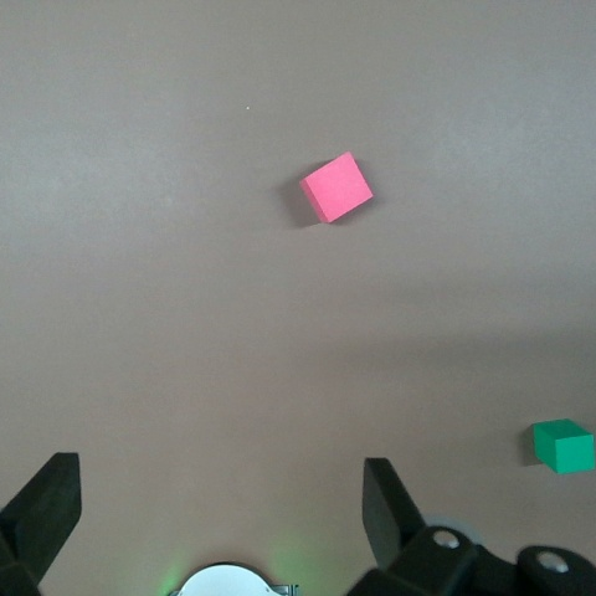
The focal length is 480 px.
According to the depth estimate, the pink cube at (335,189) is 55.5 centimeters from the camera.
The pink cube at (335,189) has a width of 6.5 centimeters.
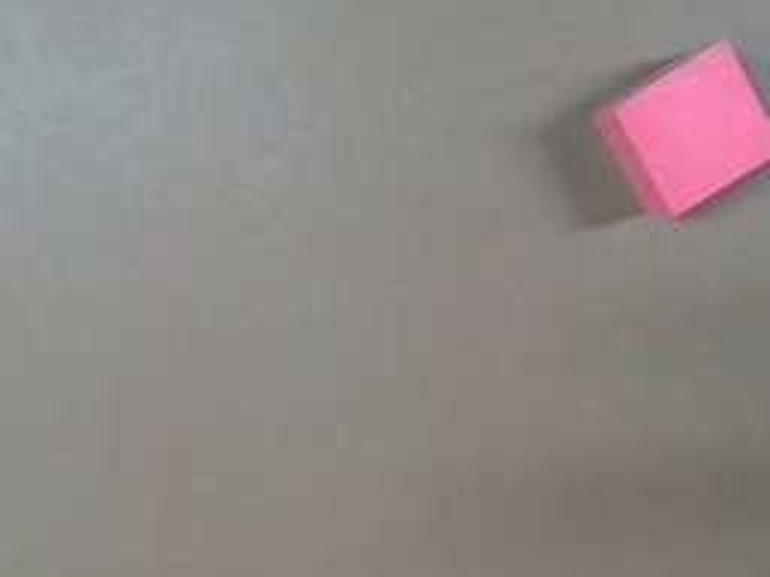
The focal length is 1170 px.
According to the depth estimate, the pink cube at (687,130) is 54.2 centimeters from the camera.
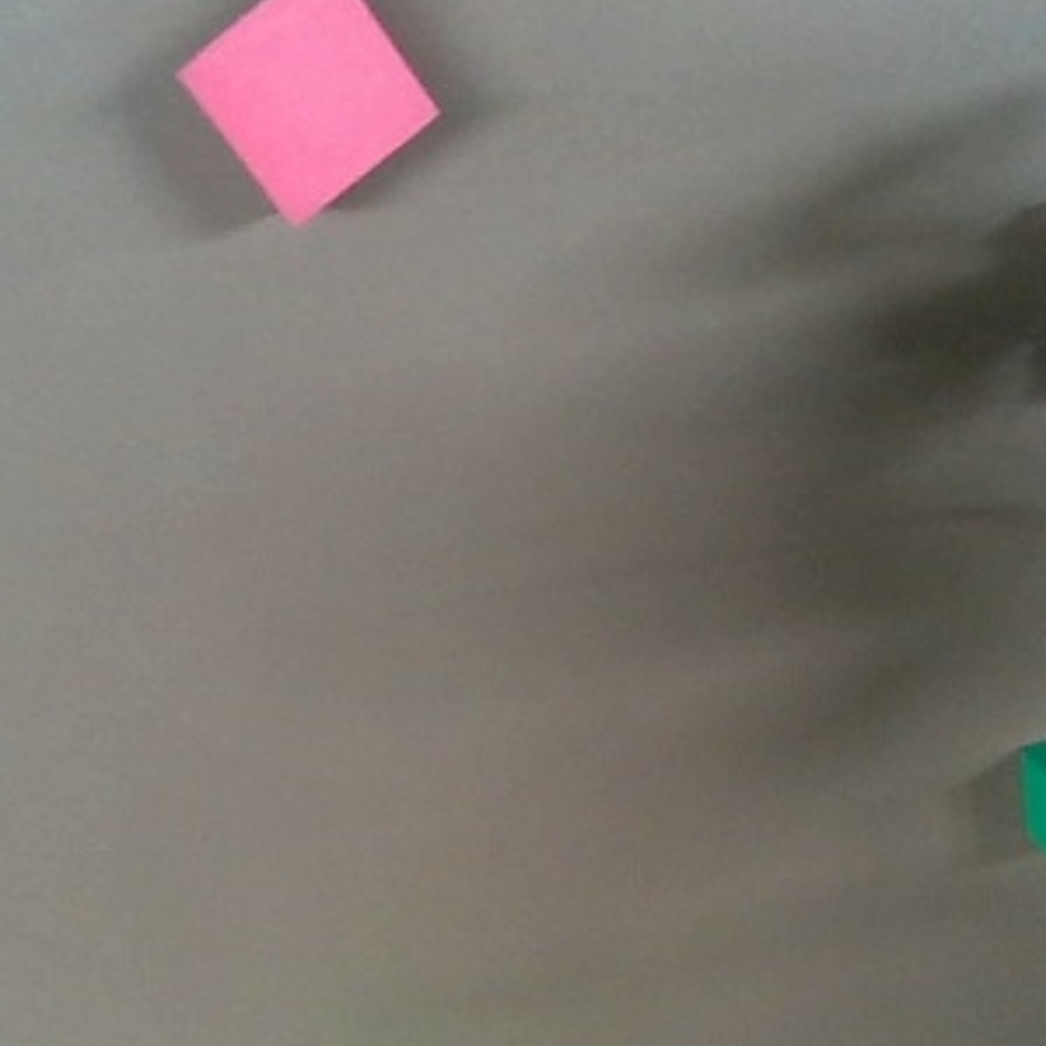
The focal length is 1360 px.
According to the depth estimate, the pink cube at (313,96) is 42.4 centimeters from the camera.
